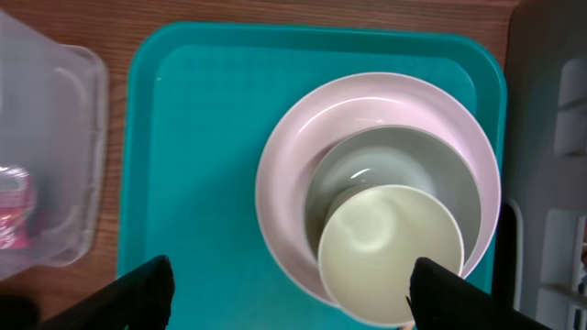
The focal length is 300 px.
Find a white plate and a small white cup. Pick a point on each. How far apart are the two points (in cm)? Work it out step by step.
White plate: at (363, 101), depth ≈ 23.4 cm
Small white cup: at (392, 225), depth ≈ 24.0 cm
Offset across the image ≈ 10.2 cm
Depth offset = 24.0 - 23.4 = 0.6 cm
Total distance = sqrt(offset across the image^2 + depth offset^2) = sqrt(10.2^2 + 0.6^2) = 10.2 cm
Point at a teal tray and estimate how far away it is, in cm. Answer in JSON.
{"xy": [221, 77], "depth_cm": 25.2}
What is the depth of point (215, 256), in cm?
25.5
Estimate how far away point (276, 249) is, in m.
0.23
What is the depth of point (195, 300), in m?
0.26
